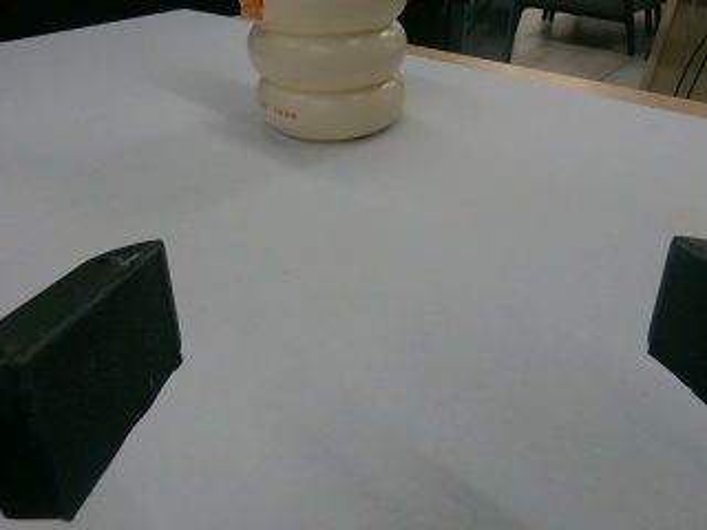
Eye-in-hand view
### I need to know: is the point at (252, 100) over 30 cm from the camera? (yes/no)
Yes

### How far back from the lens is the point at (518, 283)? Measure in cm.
19.8 cm

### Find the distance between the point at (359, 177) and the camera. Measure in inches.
10.9 in

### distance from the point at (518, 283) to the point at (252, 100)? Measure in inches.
10.7 in

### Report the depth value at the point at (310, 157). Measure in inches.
11.8 in

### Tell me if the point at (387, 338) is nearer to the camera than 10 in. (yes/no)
Yes

